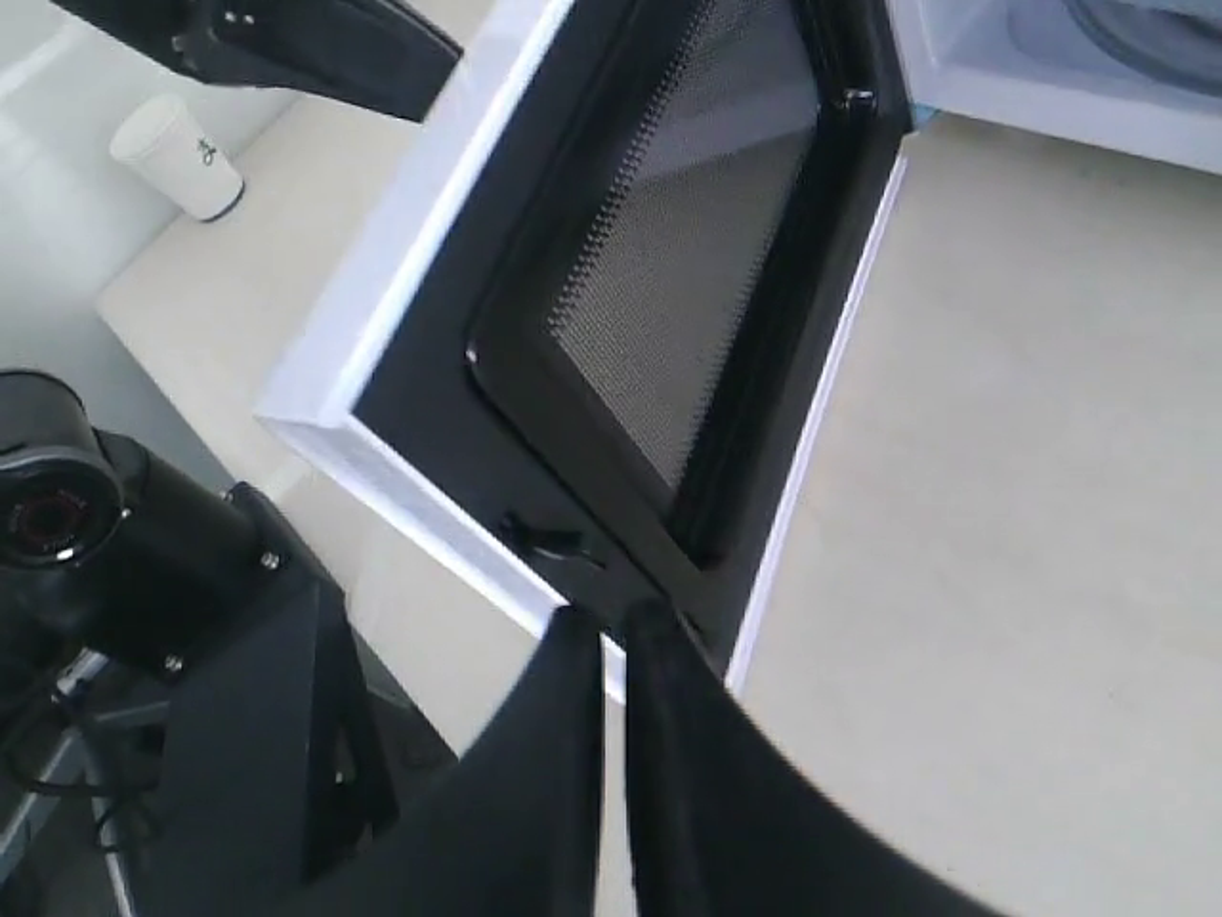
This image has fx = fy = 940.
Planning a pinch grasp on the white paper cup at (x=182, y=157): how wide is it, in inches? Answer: 2.6 inches
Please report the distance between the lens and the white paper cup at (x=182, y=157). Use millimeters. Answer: 809 millimeters
